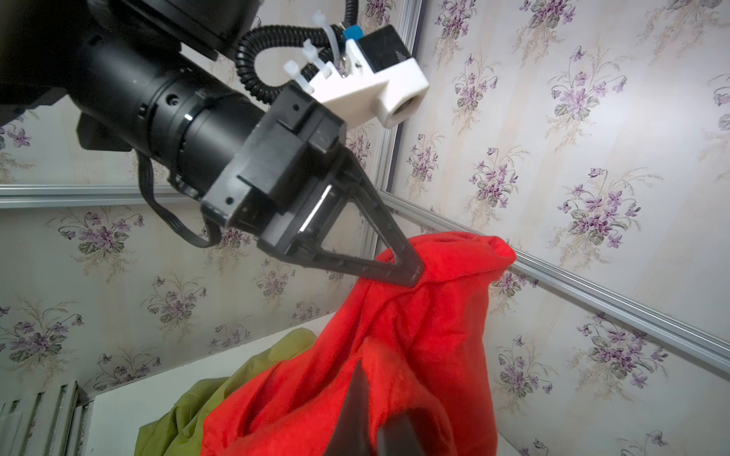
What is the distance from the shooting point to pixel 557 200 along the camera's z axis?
53.6 cm

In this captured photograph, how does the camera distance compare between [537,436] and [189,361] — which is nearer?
[537,436]

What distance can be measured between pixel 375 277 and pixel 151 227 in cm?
59.4

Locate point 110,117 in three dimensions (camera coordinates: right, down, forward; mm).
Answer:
(-131, -51, 129)

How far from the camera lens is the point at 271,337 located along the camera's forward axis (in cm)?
72.1

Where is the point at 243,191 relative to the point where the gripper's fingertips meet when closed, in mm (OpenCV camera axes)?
(-49, -63, 6)

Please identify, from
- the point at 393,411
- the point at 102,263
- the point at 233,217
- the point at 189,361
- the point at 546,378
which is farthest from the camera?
the point at 189,361

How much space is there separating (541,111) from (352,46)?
561 mm

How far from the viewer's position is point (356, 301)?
152mm

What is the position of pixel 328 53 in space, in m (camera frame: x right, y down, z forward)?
(-0.026, -0.103, 0.163)

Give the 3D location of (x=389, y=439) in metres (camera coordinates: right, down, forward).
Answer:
(0.005, 0.048, 0.062)

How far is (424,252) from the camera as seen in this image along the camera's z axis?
156 mm

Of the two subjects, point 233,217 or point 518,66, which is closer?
point 233,217

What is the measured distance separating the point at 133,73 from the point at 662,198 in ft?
2.199

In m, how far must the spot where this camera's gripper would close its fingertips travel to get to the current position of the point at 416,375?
0.050

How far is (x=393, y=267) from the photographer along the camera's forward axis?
148 millimetres

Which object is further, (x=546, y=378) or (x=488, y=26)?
(x=488, y=26)

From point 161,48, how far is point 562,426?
810 mm

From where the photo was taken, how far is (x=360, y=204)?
150mm

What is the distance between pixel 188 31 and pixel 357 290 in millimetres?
152

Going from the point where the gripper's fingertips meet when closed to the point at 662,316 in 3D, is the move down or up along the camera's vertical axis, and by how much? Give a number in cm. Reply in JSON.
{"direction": "down", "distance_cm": 7.9}

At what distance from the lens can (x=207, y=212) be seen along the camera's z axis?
9.9 centimetres

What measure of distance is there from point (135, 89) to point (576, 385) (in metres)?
0.761

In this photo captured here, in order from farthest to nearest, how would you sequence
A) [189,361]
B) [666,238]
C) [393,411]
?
[189,361], [666,238], [393,411]

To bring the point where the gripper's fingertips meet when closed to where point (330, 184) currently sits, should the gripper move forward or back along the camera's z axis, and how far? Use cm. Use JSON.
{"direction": "forward", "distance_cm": 3.8}

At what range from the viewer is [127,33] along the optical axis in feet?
0.421

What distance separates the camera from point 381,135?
0.802 m
